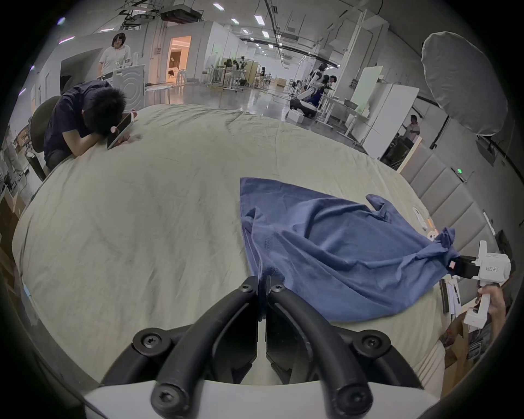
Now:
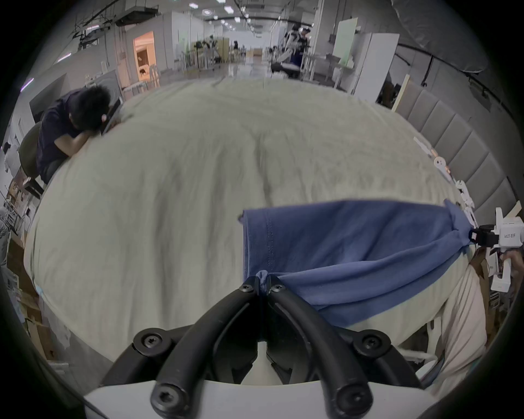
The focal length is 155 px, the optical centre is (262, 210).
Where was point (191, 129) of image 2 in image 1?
[190, 188]
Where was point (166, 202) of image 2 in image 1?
[156, 280]
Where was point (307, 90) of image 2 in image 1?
[318, 148]
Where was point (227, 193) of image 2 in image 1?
[212, 288]
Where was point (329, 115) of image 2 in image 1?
[333, 188]
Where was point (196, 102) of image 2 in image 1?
[204, 146]
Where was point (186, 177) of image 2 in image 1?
[177, 257]
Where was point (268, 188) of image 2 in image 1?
hidden
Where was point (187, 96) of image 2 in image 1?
[198, 131]
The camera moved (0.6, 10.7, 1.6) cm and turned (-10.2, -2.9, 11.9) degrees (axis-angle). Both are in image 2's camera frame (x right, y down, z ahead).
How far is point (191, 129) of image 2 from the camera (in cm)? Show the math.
In image 1: (190, 188)
Lens distortion: too large to triangulate
Depth by eye ≈ 29.1 cm
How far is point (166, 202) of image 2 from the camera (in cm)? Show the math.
In image 1: (156, 280)
Lens distortion: too large to triangulate
Depth by eye ≈ 18.4 cm
